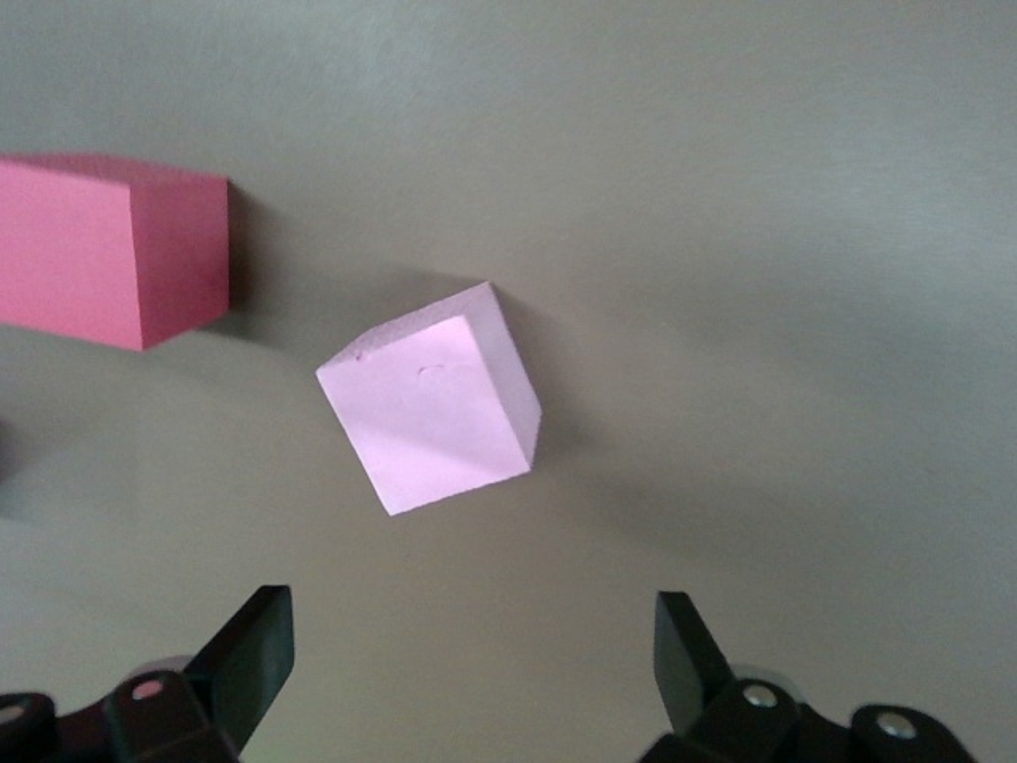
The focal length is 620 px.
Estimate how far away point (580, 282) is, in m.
0.257
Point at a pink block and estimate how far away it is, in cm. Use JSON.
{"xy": [431, 415], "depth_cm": 22.2}
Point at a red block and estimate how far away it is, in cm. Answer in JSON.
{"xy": [113, 245], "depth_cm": 21.1}
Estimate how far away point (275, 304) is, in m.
0.276
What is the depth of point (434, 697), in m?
0.353
